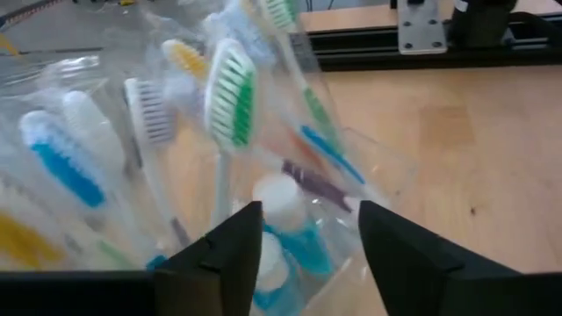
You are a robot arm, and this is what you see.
Q: Quick one: depth of point (401, 296)? In cm, please.
A: 7.5cm
Q: What is the distance between the camera and point (349, 273)? In cm, please.
A: 20.3cm
Q: Which one is closer up, point (410, 238) or point (357, 29)?
A: point (410, 238)
Q: How far into the scene is point (385, 157), counting from the camera? In cm, please.
A: 26.6cm
Q: How much distance separates the camera from point (388, 126)? In cm, please.
A: 28.9cm
